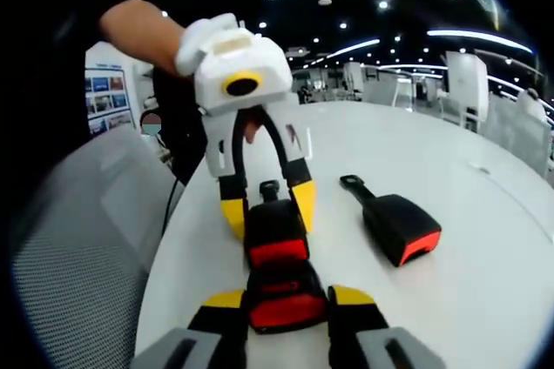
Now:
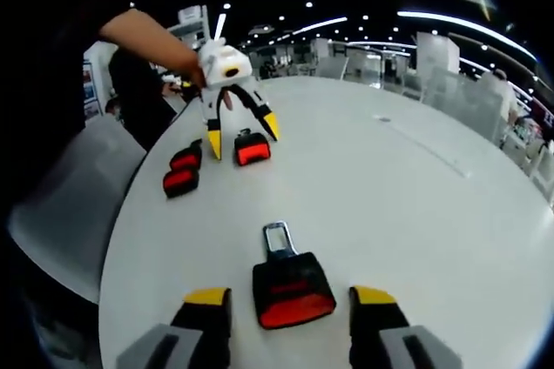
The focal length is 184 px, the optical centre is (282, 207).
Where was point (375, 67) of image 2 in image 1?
[407, 91]
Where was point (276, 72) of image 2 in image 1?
[312, 97]
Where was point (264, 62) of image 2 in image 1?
[300, 86]
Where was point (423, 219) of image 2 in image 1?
out of view
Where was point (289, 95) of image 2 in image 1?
[359, 124]
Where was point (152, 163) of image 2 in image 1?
[193, 211]
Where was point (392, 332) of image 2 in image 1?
on the gripper
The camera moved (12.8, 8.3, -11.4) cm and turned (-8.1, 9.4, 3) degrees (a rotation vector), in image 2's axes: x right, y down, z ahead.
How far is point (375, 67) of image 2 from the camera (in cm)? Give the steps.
Same point in image 1: (407, 91)
Lens distortion: too large to triangulate
Depth by eye ≈ 383.3 cm
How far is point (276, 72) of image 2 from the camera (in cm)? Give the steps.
Same point in image 1: (312, 97)
Lens distortion: too large to triangulate
Depth by eye ≈ 468.2 cm
